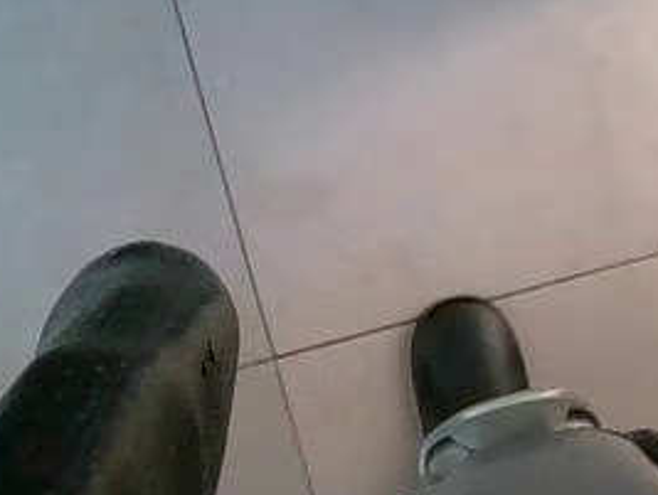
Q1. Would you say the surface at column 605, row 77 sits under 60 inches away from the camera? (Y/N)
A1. Y

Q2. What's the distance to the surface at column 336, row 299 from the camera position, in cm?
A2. 63.1 centimeters

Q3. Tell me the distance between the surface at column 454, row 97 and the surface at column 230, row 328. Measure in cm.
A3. 53.0 centimeters

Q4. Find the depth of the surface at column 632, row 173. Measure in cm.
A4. 61.2 centimeters

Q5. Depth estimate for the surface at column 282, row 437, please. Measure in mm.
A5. 641 millimeters

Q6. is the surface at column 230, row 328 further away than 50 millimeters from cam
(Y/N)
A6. Y

